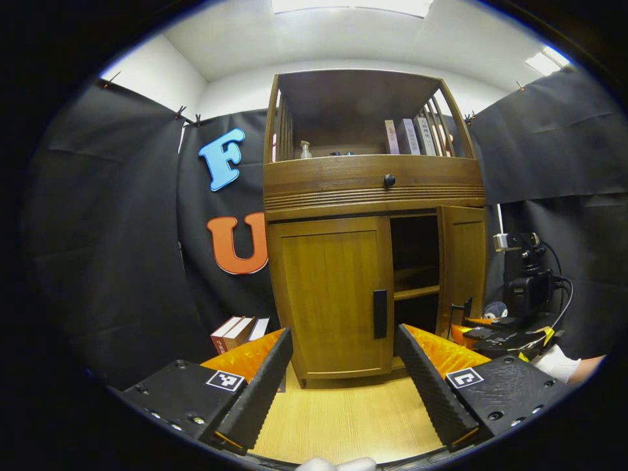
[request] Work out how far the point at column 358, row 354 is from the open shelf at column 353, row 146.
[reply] A straight line from the point at column 358, row 354 to the open shelf at column 353, row 146 would be 81.8 centimeters long.
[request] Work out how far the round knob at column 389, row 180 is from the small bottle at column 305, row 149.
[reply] A straight line from the round knob at column 389, row 180 to the small bottle at column 305, row 149 would be 44.4 centimeters long.
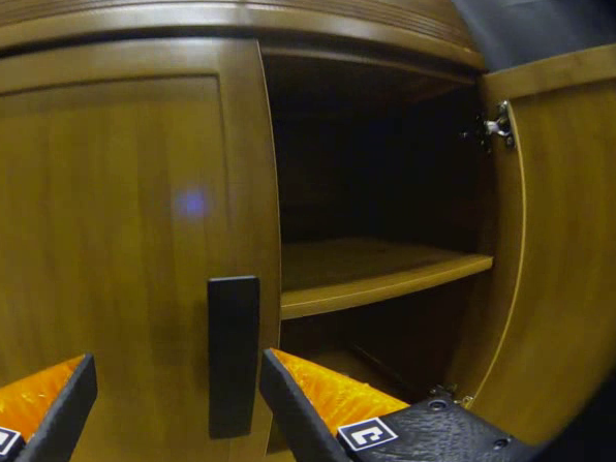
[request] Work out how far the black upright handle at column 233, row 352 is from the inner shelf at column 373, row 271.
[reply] A straight line from the black upright handle at column 233, row 352 to the inner shelf at column 373, row 271 would be 16.4 centimeters long.
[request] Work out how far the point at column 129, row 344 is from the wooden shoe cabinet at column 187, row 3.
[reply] A straight line from the point at column 129, row 344 to the wooden shoe cabinet at column 187, row 3 would be 27.0 centimeters long.
